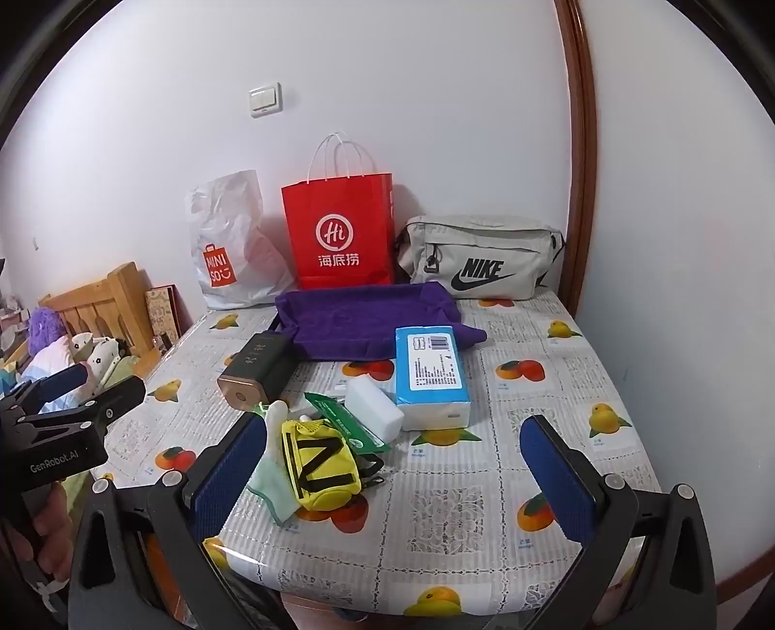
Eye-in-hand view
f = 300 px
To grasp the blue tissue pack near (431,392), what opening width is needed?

~8.7 centimetres.

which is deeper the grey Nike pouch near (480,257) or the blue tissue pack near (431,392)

The grey Nike pouch.

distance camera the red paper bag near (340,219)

~60.4 centimetres.

